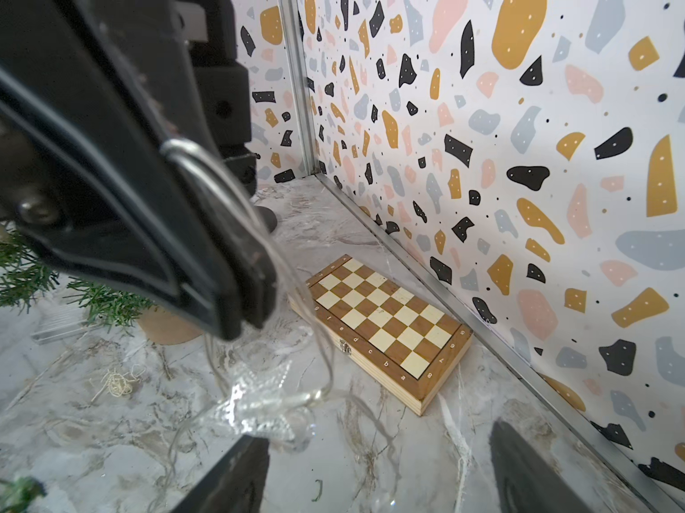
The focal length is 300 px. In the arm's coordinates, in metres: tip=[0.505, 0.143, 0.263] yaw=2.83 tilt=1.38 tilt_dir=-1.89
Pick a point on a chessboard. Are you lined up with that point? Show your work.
Chessboard: pixel (397, 335)
Spot straight below the gripper: below the image
Offset right in the image ≈ 0.025 m
Offset up in the image ≈ 0.214 m
Image right, in the arm's axes = (cos(yaw), sin(yaw)) = (cos(2.83), sin(2.83)) = (-0.952, 0.307)
Image up, in the arm's axes = (-sin(yaw), cos(yaw)) = (-0.307, -0.952)
Move = offset right × image right + offset up × image up = 0.025 × (-0.952, 0.307) + 0.214 × (-0.307, -0.952) = (-0.089, -0.196) m
Target = tip + move = (0.505, 0.143) + (-0.089, -0.196) = (0.416, -0.053) m
Distance to move = √((-0.089)² + (-0.196)²) = 0.215 m
Lined up (within 0.02 m)? 0.215 ≥ 0.02, so no
